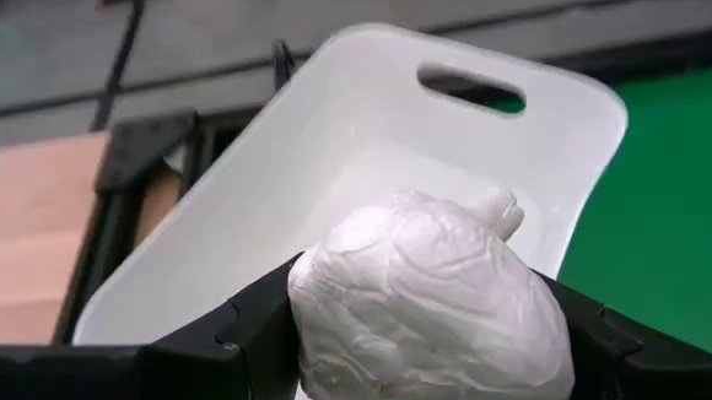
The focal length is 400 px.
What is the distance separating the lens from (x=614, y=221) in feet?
0.751

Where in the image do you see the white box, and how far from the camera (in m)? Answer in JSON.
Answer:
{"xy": [362, 140], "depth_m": 0.250}

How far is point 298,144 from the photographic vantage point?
0.211 meters

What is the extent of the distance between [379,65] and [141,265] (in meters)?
0.151

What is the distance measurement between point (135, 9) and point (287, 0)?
0.821 meters

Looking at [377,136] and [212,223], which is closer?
[212,223]

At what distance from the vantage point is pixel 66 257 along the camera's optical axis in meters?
0.248

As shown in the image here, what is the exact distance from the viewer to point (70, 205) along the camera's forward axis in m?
0.270

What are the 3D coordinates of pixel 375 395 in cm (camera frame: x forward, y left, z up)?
(7.4, -0.4, -3.7)

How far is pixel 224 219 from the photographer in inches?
7.14

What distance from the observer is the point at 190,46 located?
177.3 centimetres

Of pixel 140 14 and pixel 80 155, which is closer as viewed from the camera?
pixel 80 155

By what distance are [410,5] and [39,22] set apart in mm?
1924

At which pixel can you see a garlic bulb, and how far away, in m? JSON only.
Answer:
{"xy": [430, 301], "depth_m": 0.070}

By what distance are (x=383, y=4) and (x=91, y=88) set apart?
4.362ft

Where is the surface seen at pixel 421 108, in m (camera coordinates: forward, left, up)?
(0.225, -0.037, 0.052)

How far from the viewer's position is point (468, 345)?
68 mm

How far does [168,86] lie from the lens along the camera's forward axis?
1.643 m

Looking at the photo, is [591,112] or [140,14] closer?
[591,112]
